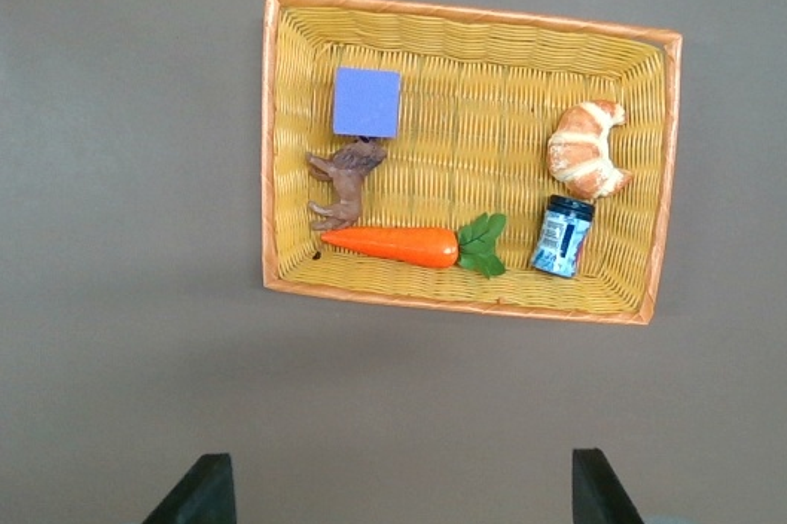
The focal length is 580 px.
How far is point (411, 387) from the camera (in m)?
0.638
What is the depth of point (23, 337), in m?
0.623
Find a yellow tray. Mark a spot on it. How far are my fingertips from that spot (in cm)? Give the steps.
Where the fingertips would meet: pixel (405, 459), depth ≈ 16.4 cm
Yellow tray: pixel (284, 158), depth ≈ 56.3 cm
Ahead = object depth − fingertip depth = 56.3 − 16.4 = 39.9 cm
Right of the fingertips ≈ -14.4 cm
Down from the fingertips ≈ -14.9 cm
Distance = √(ahead² + right² + down²) = √(39.9² + (-14.4)² + (-14.9)²) = 45.0 cm
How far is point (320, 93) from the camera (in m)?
0.590
